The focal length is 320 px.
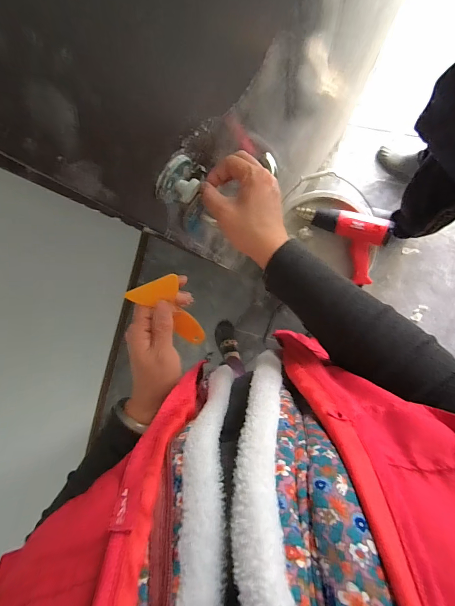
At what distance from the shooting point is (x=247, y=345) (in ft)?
5.059

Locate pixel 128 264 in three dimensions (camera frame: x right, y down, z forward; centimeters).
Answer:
(-50.2, -19.7, 162.0)

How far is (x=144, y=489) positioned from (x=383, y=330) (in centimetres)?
23.6

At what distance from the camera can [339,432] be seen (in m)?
0.209

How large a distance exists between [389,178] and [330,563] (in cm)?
162.7

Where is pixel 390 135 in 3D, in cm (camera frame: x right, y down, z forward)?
(70.3, -72.5, 137.9)

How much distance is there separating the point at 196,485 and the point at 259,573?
60mm

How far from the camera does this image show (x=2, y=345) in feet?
1.999

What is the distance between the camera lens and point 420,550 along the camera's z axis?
0.147 m

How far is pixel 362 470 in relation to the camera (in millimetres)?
182

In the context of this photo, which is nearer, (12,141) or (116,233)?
(12,141)

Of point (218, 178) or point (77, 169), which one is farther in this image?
point (218, 178)

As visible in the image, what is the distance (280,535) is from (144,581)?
0.074m

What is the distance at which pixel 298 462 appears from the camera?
196 mm

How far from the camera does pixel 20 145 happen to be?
162 millimetres

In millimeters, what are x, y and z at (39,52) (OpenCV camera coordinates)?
(-84, -112, 142)

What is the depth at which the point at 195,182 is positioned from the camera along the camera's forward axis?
32.1 cm

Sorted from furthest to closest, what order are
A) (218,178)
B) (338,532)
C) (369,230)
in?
(369,230)
(218,178)
(338,532)

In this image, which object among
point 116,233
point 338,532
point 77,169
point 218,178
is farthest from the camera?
point 116,233

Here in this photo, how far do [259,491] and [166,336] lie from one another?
20.9cm

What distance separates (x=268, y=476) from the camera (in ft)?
0.603

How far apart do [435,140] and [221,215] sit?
0.537 meters

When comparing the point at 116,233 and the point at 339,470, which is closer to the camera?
the point at 339,470
